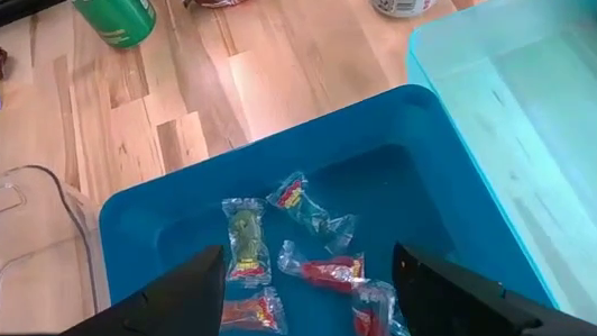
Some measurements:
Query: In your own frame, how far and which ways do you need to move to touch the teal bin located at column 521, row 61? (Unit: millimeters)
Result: 200 mm to the right, 55 mm up and 241 mm forward
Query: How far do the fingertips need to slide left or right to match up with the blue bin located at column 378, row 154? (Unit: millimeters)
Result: 73 mm to the right
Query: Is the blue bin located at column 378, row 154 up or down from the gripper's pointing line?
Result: down
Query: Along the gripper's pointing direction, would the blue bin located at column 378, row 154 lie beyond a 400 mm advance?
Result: no
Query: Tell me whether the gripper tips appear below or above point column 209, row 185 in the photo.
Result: below
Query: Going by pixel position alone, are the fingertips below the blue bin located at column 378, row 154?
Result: yes
